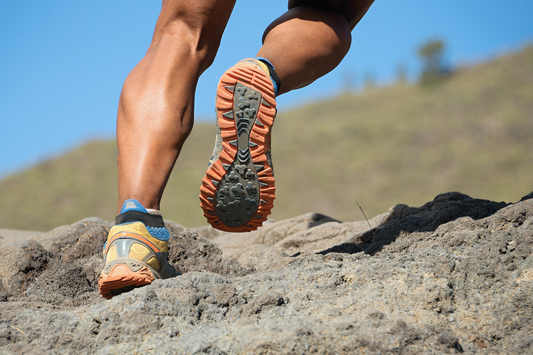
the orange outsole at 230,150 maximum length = 265 mm.
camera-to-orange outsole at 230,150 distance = 1077 mm.
